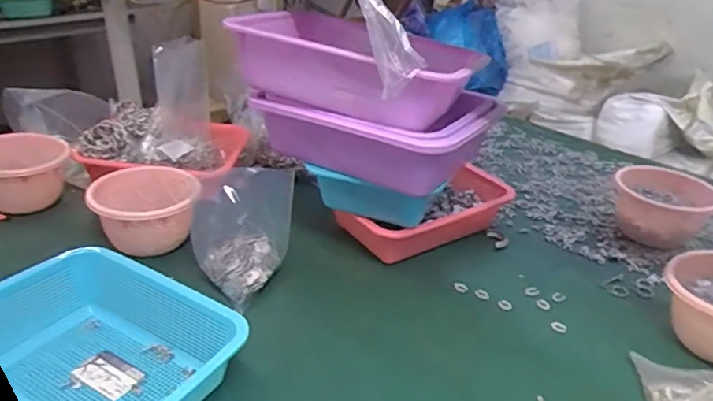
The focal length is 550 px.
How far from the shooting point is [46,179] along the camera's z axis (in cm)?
79.3

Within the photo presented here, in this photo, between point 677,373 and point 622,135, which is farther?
point 622,135

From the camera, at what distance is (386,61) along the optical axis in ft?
1.861

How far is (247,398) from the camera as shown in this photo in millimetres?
562

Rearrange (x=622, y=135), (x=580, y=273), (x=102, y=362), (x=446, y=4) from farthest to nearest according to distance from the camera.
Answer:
(x=446, y=4)
(x=622, y=135)
(x=580, y=273)
(x=102, y=362)

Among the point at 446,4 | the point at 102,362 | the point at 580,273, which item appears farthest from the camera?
the point at 446,4

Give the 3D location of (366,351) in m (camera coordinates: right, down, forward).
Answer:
(0.012, 0.175, 0.638)

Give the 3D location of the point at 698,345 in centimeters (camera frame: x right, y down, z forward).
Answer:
(38.5, 16.3, 62.7)

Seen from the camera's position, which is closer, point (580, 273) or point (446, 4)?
point (580, 273)

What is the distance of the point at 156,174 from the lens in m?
0.795

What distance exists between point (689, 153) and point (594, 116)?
28.9 centimetres

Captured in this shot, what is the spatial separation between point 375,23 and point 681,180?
0.637 meters

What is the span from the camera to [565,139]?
47.62 inches

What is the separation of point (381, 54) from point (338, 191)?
23.0 cm

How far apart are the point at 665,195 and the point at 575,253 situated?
0.589 ft

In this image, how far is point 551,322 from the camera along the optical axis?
0.699 metres

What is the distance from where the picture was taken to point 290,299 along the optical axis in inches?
28.27

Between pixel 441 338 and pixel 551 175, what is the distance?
1.740 feet

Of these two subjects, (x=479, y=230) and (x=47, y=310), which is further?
(x=479, y=230)

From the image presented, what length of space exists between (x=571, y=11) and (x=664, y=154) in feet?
1.804

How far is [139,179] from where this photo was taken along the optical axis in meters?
0.782

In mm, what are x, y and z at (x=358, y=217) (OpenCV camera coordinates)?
(3, 23, 759)

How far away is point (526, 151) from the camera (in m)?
1.141
